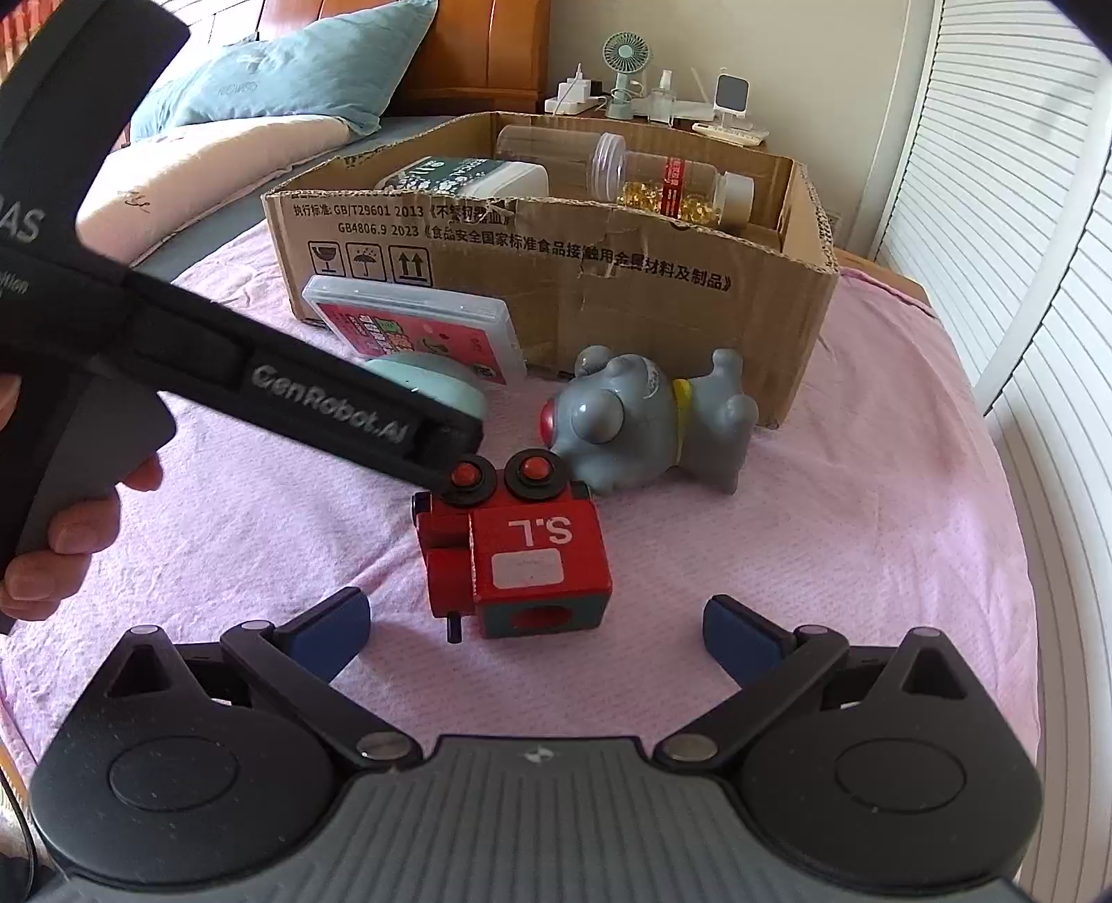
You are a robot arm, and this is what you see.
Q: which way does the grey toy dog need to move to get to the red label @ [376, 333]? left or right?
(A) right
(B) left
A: B
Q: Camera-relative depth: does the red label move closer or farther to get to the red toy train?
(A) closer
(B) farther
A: A
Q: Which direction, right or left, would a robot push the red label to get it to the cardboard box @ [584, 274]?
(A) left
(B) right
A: B
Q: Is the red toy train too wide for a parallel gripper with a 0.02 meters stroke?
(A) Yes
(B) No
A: A
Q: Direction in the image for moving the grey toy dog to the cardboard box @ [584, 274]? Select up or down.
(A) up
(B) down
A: A
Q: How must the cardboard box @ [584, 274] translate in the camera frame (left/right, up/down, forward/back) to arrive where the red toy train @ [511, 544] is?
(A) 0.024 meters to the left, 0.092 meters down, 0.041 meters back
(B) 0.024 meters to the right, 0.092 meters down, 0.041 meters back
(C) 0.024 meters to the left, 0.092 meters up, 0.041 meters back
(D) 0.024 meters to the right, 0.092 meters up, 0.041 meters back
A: A
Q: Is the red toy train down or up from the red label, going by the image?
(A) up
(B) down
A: B
